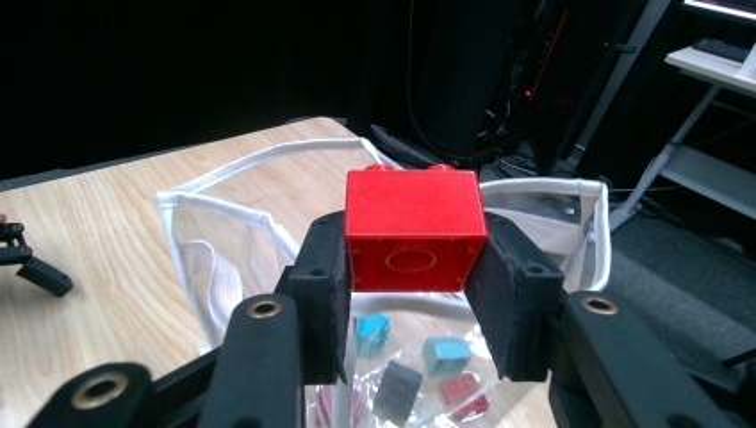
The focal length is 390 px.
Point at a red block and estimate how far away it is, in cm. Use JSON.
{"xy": [416, 232], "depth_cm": 9.1}
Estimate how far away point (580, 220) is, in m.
0.271
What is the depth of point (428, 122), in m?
1.748
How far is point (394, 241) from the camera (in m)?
0.091
